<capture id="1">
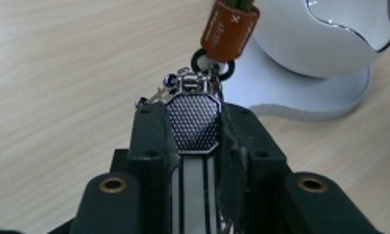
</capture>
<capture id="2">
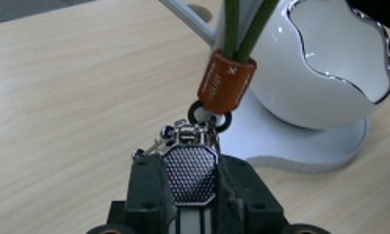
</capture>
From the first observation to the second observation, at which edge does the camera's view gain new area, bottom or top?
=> top
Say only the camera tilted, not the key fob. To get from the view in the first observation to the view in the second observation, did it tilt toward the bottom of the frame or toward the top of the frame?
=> toward the top of the frame
